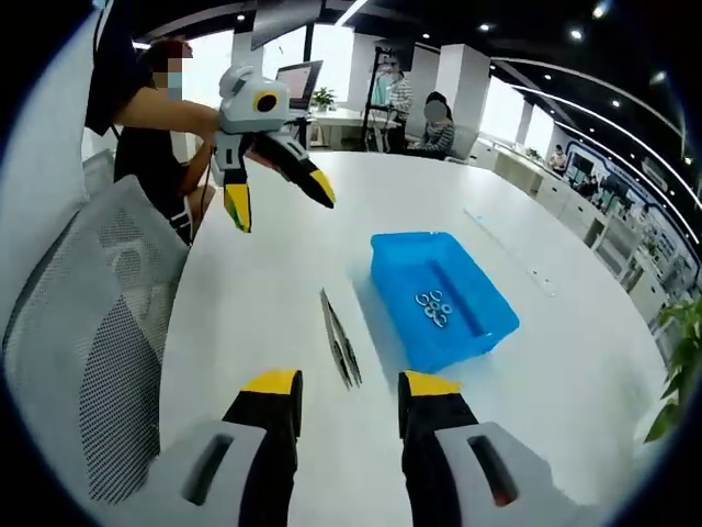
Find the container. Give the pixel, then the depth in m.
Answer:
(441, 298), 0.281 m

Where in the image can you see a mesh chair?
(89,351)

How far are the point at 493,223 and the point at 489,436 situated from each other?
21.71 inches

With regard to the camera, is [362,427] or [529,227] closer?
[362,427]

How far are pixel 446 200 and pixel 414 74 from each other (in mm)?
4443

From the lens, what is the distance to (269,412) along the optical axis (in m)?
0.07

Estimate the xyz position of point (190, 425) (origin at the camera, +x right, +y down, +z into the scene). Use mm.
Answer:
(-144, 140, 132)

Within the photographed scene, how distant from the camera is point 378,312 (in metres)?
0.26

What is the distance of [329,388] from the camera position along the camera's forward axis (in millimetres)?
188

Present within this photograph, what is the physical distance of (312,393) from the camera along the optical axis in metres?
0.18

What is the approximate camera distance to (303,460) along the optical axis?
13.4cm

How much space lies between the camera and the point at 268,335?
8.67 inches

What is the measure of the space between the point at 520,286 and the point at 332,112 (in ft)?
9.69

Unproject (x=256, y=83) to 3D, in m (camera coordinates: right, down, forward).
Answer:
(-0.100, -0.192, 0.169)

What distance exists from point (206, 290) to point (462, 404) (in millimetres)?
291

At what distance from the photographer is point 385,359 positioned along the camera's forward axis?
0.21m

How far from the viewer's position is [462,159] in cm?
207.0

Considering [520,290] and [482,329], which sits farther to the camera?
[520,290]

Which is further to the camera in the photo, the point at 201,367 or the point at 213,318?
the point at 213,318
